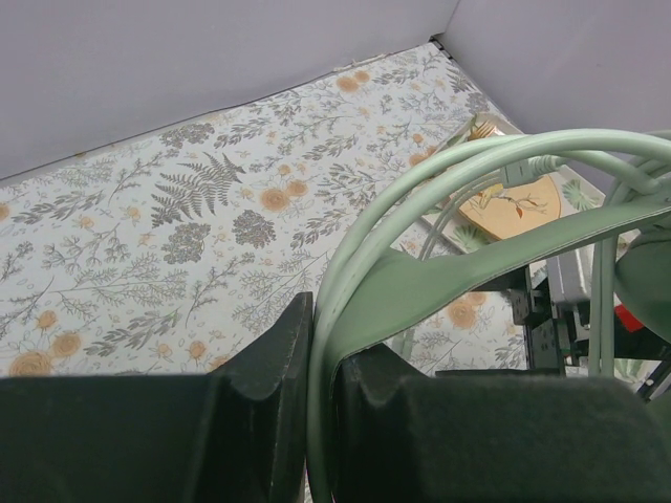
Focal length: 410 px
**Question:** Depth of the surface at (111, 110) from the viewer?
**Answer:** 56.4 cm.

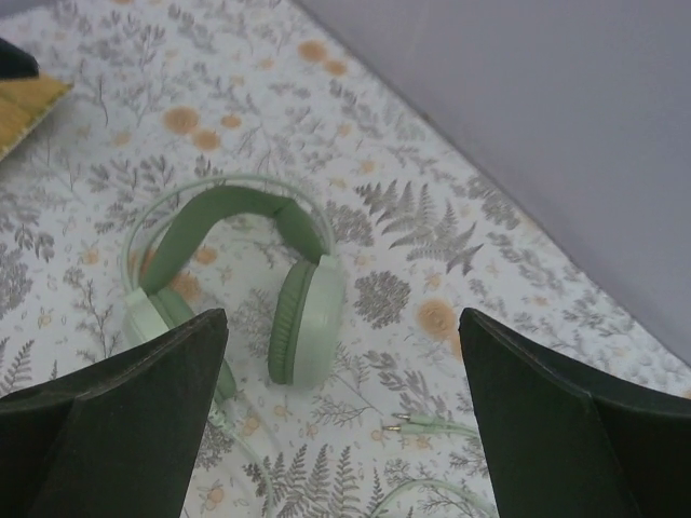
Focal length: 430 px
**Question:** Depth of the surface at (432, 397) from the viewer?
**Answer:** 39.6 cm.

